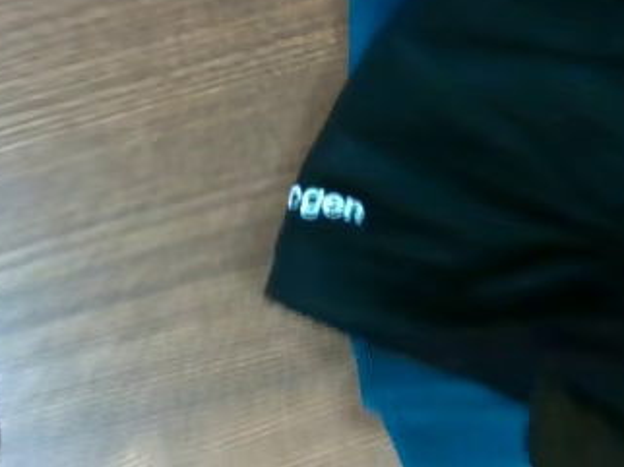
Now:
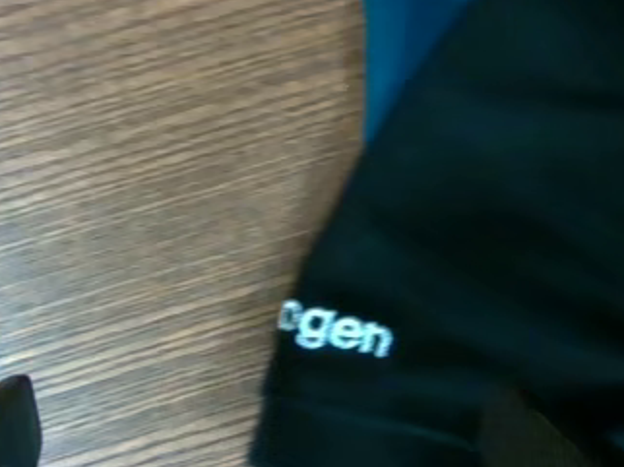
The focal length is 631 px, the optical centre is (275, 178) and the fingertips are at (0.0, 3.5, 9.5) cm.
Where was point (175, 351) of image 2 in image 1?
[215, 224]
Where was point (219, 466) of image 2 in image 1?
[247, 304]
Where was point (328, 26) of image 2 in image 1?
out of view
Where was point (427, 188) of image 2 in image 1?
[393, 112]
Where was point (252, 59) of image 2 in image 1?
[270, 20]
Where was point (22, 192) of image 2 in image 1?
[108, 113]
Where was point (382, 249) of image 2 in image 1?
[360, 151]
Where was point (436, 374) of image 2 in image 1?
[395, 236]
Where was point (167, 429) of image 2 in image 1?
[210, 278]
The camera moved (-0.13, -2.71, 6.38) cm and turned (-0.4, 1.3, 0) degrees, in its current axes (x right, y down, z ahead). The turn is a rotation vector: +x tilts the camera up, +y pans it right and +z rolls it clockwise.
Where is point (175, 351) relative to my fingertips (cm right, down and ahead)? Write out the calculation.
Match in image 1: (215, 224)
Lens distortion: small
Without the rotation = (215, 224) rotated by (0.4, -1.3, 0) degrees = (201, 220)
Parallax in y = 220 − 351 = -131 px
Pixels from centre = 220 − 178 = 42 px
Depth = (focal length × move down − pixels from centre × move ahead) / parallax = (631 × (-2.71) − 42 × 6.38) / (-131) = (-1710.01 − 267.96) / (-131) = -1977.97 / (-131) = 15.1 cm
Right of the camera = (x − centre x) × depth / focal length = (175 − 275) × 15.1 / 631 = -2.4 cm
Down from the camera = (y − centre y) × depth / focal length = (351 − 178) × 15.1 / 631 = 4.1 cm
Offset = (right, down, depth) − fingertips = (-2.4, 4.1, 15.1) − (0.0, 3.5, 9.5) = (-2.4, 0.6, 5.6) cm
Between the fingers? no
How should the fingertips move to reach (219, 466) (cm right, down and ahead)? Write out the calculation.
Match in image 1: (247, 304)
Lens distortion: small
Without the rotation = (247, 304) rotated by (0.4, -1.3, 0) degrees = (233, 300)
Parallax in y = 300 − 466 = -166 px
Pixels from centre = 300 − 178 = 122 px
Depth = (focal length × move down − pixels from centre × move ahead) / parallax = (631 × (-2.71) − 122 × 6.38) / (-166) = (-1710.01 − 778.36) / (-166) = -2488.37 / (-166) = 15.0 cm
Right of the camera = (x − centre x) × depth / focal length = (219 − 275) × 15.0 / 631 = -1.3 cm
Down from the camera = (y − centre y) × depth / focal length = (466 − 178) × 15.0 / 631 = 6.8 cm
Offset = (right, down, depth) − fingertips = (-1.3, 6.8, 15.0) − (0.0, 3.5, 9.5) = (-1.3, 3.3, 5.5) cm
Between the fingers? no
